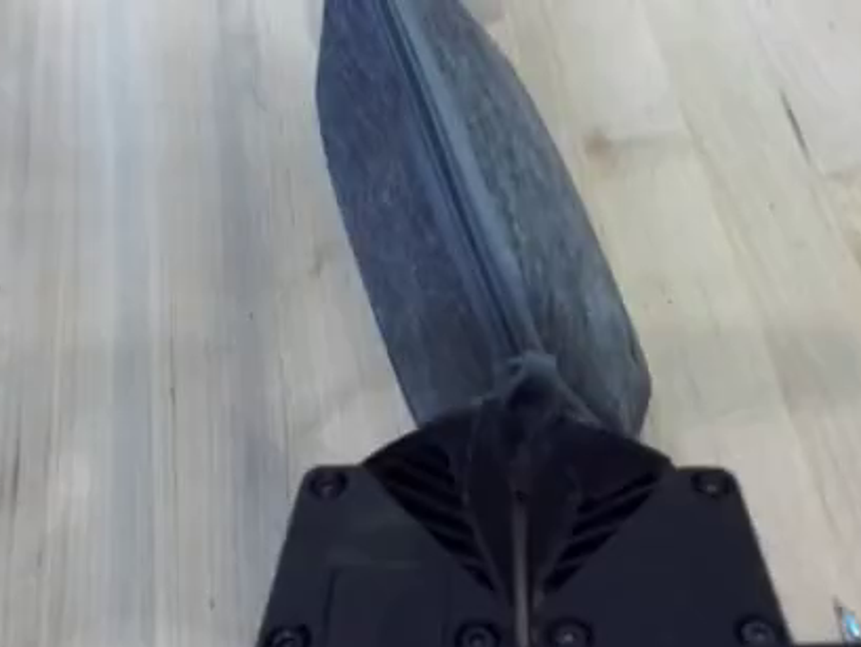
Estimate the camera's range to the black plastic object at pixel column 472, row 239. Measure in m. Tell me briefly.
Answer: Roughly 0.218 m from the viewpoint.
